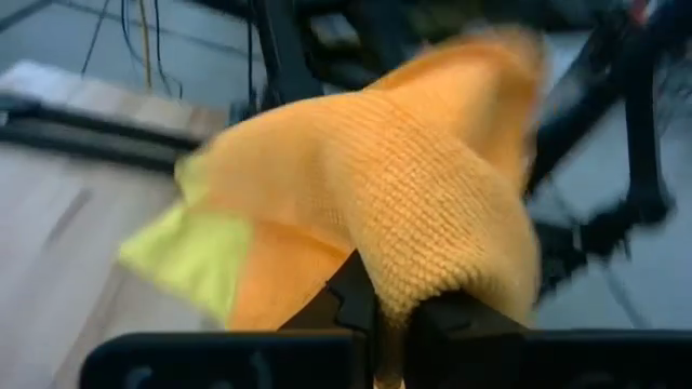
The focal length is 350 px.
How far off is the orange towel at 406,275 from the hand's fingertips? about 0.035 metres
